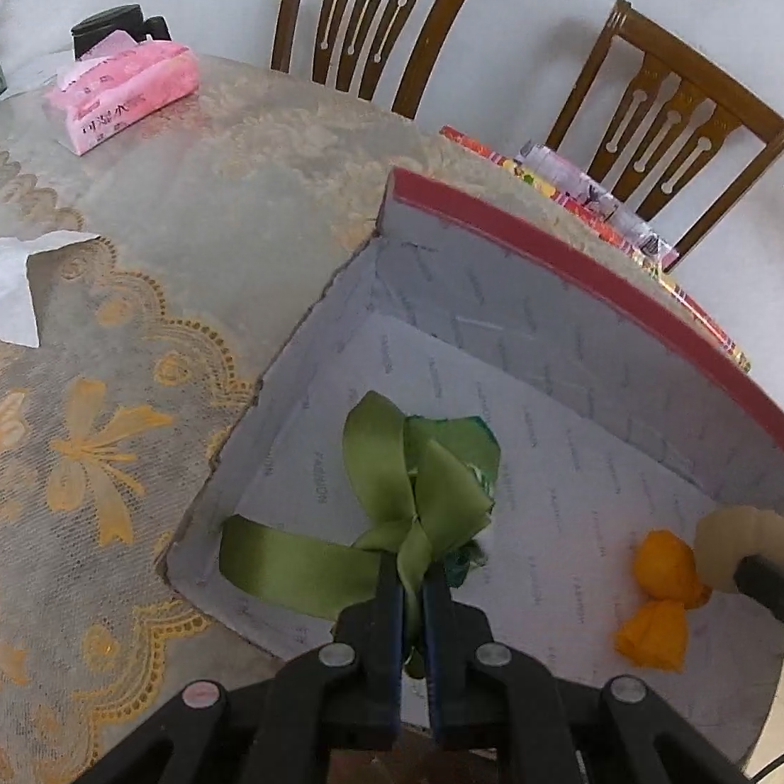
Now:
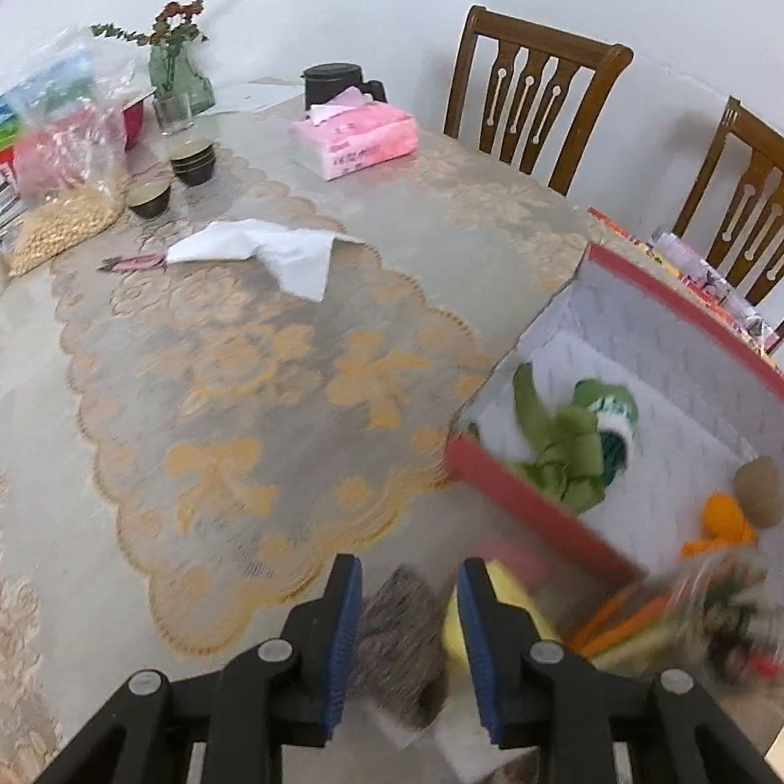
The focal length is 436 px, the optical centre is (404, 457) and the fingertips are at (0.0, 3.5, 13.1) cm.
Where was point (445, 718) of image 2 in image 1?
out of view
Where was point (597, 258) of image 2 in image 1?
[409, 196]
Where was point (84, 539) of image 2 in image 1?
out of view
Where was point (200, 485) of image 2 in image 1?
out of view
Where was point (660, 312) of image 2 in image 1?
[531, 269]
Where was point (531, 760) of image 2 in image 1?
out of view
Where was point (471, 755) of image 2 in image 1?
out of view
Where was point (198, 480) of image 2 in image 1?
out of view
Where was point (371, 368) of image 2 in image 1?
[94, 444]
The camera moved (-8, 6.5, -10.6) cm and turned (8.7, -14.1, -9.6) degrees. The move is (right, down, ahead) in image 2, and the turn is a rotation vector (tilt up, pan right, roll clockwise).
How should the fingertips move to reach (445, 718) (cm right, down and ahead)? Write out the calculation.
Match in image 1: out of view, so can't triangulate
Depth ≈ 19.5 cm
Right of the camera ≈ 2.1 cm
Down from the camera ≈ 13.5 cm
Offset = (right, down, depth) − fingertips = (2.1, 13.5, 19.5) − (0.0, 3.5, 13.1) = (2.1, 10.0, 6.4) cm
If I closed now, would that point be between the fingertips? no
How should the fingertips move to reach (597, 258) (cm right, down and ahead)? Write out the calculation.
Match in image 1: (409, 196)
Lens distortion: too large to triangulate
Depth ≈ 25.7 cm
Right of the camera ≈ 13.3 cm
Down from the camera ≈ -13.7 cm
Offset = (right, down, depth) − fingertips = (13.3, -13.7, 25.7) − (0.0, 3.5, 13.1) = (13.3, -17.2, 12.6) cm
If I closed now, would that point be between the fingertips? no
